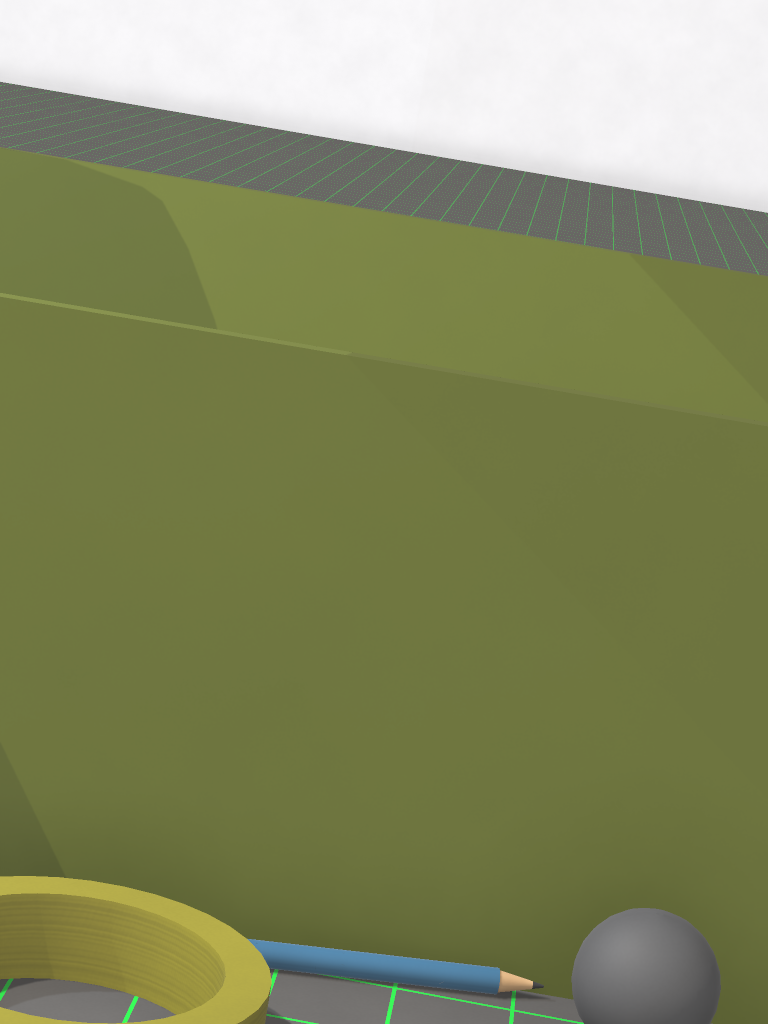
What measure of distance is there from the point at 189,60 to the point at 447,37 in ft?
1.284

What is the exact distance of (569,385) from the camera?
1.053 meters

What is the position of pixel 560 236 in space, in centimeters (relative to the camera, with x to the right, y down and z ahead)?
(20.2, -31.6, 281.9)

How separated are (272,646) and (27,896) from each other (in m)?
0.095

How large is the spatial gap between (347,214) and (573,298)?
0.102m

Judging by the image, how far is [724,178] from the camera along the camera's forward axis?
3681 mm

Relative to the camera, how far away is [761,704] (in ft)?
2.204

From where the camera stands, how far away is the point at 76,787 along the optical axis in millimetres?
687

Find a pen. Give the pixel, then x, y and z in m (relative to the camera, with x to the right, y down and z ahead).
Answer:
[390,968], at (0.002, 0.126, 0.680)

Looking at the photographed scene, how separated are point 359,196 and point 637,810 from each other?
2264 mm

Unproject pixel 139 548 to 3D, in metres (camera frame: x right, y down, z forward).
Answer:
(-0.067, 0.010, 0.671)

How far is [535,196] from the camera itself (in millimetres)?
3296

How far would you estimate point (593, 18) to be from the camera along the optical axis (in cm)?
365.0

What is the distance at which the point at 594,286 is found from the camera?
104.4cm

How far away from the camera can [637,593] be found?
66.7 centimetres
